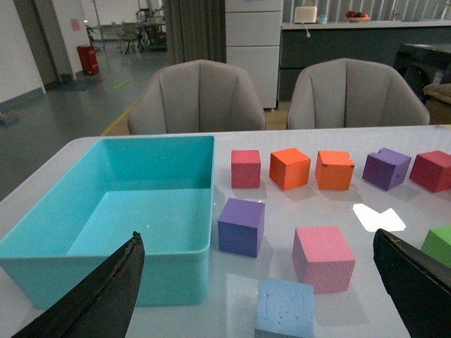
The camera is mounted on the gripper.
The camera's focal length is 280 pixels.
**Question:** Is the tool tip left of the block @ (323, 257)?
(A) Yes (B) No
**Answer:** (A) Yes

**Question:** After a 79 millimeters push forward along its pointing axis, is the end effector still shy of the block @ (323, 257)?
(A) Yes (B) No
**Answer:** (A) Yes

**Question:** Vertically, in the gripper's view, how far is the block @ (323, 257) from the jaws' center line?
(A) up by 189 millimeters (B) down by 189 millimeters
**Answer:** (B) down by 189 millimeters

